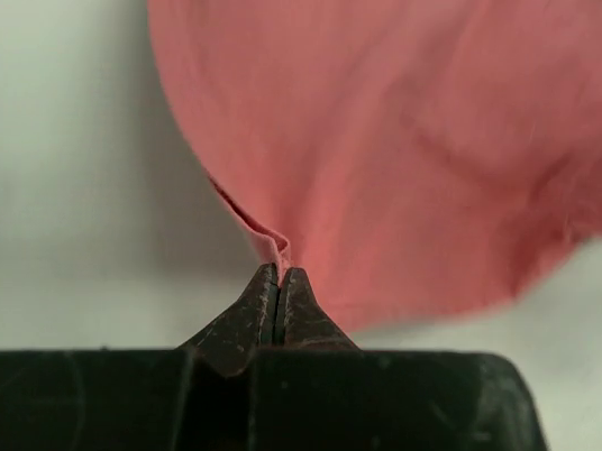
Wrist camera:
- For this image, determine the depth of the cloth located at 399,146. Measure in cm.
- approximately 37.7 cm
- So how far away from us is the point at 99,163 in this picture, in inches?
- approximately 13.9 in
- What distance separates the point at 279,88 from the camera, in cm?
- approximately 35.3 cm
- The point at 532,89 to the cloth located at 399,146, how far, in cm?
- approximately 15.5 cm
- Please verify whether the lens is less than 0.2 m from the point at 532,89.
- no
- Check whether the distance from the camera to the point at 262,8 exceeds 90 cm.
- no
